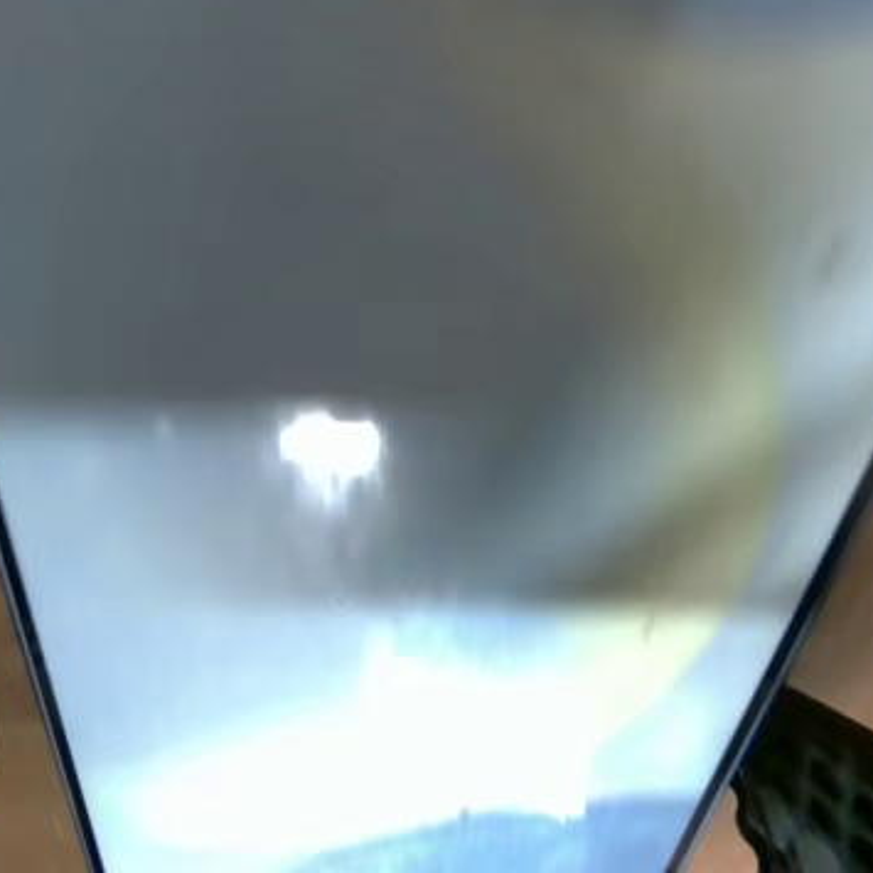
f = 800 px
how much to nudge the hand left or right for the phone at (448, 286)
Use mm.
8 mm right
